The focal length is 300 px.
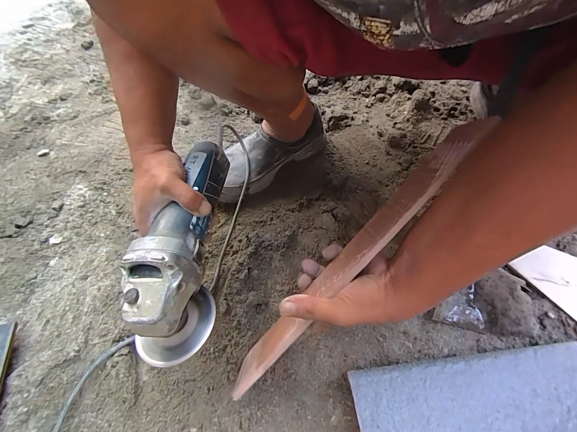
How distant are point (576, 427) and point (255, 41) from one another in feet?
1.571

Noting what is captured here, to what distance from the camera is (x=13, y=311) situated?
46.9cm

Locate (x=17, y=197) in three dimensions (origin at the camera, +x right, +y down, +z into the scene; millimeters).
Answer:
(-555, -39, 608)

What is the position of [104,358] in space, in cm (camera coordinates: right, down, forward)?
(-25.0, 19.4, 40.4)

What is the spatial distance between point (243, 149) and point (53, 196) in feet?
1.340

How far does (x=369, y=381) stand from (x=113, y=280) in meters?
0.418

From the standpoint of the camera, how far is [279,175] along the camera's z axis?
599 millimetres

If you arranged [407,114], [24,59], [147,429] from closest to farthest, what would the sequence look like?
1. [147,429]
2. [407,114]
3. [24,59]

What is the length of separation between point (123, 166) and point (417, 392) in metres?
0.671

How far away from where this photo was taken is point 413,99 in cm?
63.7

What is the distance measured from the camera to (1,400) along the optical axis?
14.77 inches

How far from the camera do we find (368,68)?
1.199 feet

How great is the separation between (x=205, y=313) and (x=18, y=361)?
0.302 meters

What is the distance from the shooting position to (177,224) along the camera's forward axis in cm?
33.0

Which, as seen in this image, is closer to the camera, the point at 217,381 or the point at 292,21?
the point at 292,21

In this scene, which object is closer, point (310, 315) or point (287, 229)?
point (310, 315)

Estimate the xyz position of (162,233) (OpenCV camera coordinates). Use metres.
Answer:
(-0.138, 0.019, 0.325)

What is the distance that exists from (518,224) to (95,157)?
2.489ft

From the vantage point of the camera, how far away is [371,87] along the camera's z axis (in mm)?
698

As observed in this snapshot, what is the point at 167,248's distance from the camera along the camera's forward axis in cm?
30.0

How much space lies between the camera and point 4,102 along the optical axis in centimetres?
79.2

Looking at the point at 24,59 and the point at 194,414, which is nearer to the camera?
the point at 194,414

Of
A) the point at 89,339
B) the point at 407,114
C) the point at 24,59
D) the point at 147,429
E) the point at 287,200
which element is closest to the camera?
the point at 147,429
